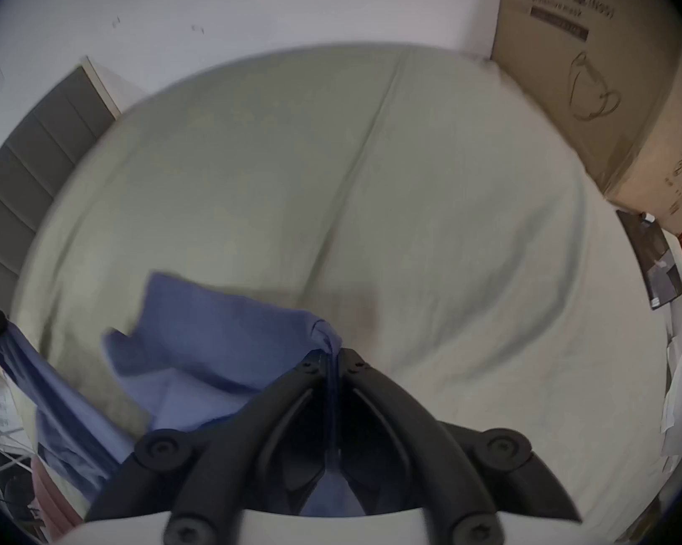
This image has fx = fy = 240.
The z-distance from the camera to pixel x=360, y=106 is 0.29 meters.
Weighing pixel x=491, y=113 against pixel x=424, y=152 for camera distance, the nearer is pixel x=424, y=152.
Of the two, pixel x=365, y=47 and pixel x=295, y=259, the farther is pixel x=365, y=47.
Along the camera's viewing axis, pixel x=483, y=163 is 0.23 meters out.
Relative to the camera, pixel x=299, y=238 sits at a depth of 0.20 meters.
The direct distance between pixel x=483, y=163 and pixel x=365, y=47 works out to 0.53 meters.
